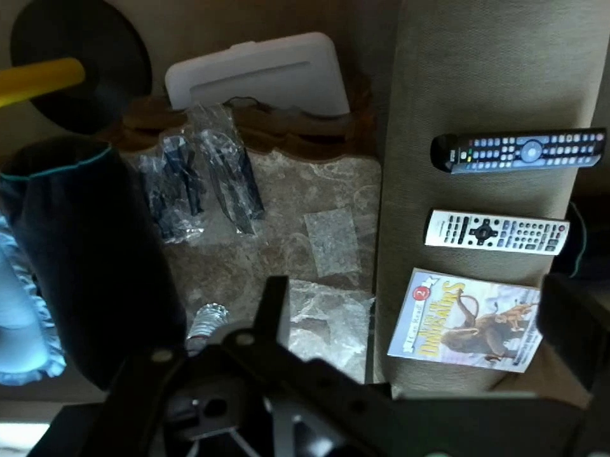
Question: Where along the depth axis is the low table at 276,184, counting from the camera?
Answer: About 76.4 cm

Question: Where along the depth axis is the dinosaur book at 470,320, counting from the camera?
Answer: About 69.1 cm

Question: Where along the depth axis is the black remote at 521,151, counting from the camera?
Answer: About 56.1 cm

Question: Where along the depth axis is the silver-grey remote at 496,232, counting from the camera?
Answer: About 61.5 cm

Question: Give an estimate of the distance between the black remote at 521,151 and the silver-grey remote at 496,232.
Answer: About 11.2 cm

